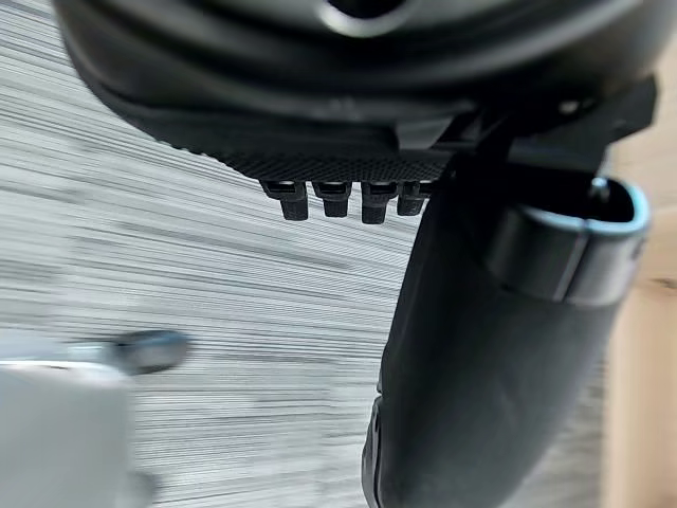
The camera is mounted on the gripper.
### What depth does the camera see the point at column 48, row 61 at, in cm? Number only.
48.3

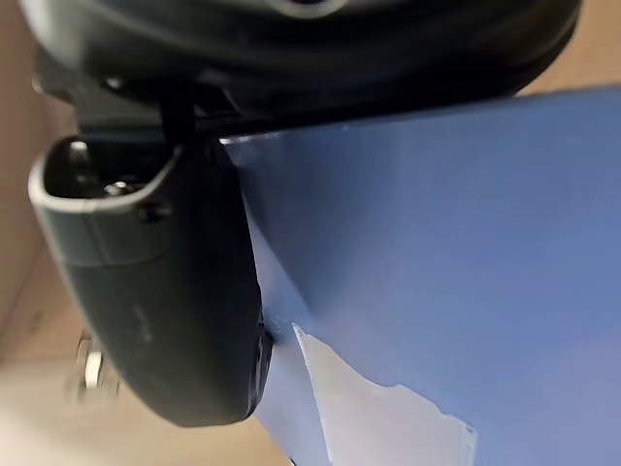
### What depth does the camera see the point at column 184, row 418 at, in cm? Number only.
7.2

